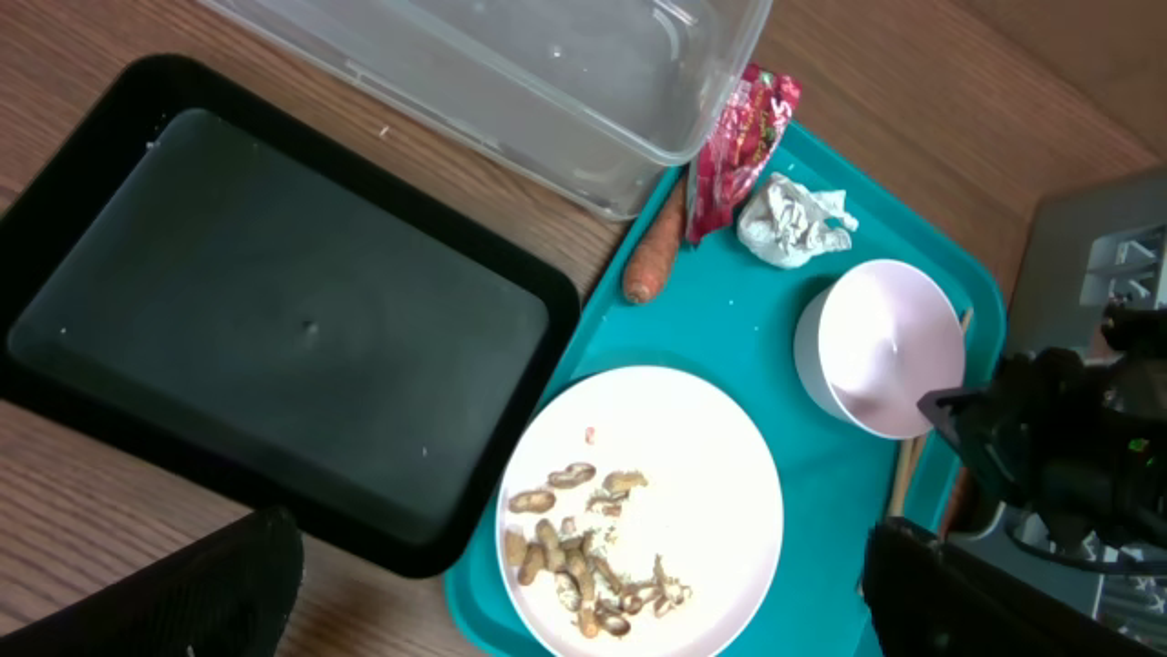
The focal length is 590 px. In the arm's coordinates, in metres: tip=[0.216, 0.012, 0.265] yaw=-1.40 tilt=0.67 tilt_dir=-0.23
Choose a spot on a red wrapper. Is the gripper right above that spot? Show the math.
Red wrapper: pixel (735, 154)
Where the gripper would land: (446, 452)
Error right in the picture ≈ 0.182 m
Error up in the picture ≈ 0.201 m
Picture right, in the arm's axes = (cos(yaw), sin(yaw)) = (cos(-1.40), sin(-1.40)) = (0.170, -0.985)
Picture up, in the arm's axes = (-sin(yaw), cos(yaw)) = (0.985, 0.170)
Move = error right · picture right + error up · picture up = 0.182 · (0.170, -0.985) + 0.201 · (0.985, 0.170) = (0.229, -0.145) m
Goal = tip + move = (0.216, 0.012) + (0.229, -0.145) = (0.445, -0.133) m
Length of the move = √(0.229² + (-0.145)²) = 0.271 m
Lined up (within 0.02 m)? 0.271 ≥ 0.02, so no
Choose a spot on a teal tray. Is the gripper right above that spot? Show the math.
Teal tray: pixel (732, 300)
Where the gripper would land: (446, 452)
Error right in the picture ≈ 0.192 m
Error up in the picture ≈ 0.105 m
Picture right, in the arm's axes = (cos(yaw), sin(yaw)) = (cos(-1.40), sin(-1.40)) = (0.170, -0.985)
Picture up, in the arm's axes = (-sin(yaw), cos(yaw)) = (0.985, 0.170)
Move = error right · picture right + error up · picture up = 0.192 · (0.170, -0.985) + 0.105 · (0.985, 0.170) = (0.136, -0.171) m
Goal = tip + move = (0.216, 0.012) + (0.136, -0.171) = (0.352, -0.159) m
Length of the move = √(0.136² + (-0.171)²) = 0.218 m
Lined up (within 0.02 m)? 0.218 ≥ 0.02, so no
